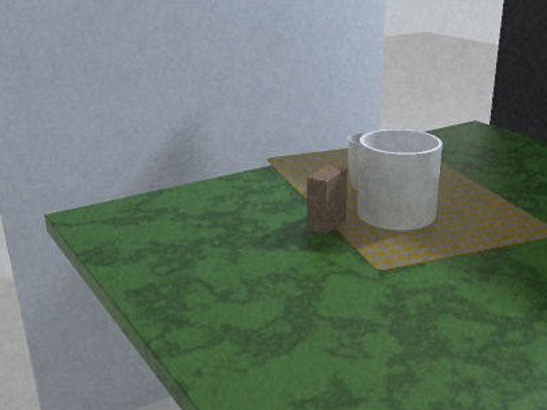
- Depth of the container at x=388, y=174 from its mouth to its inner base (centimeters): 11
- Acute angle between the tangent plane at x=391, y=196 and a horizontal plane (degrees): 90
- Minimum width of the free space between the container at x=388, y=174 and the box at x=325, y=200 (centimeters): 2
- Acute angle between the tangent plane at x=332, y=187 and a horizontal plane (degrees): 89
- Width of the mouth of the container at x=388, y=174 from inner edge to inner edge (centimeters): 11
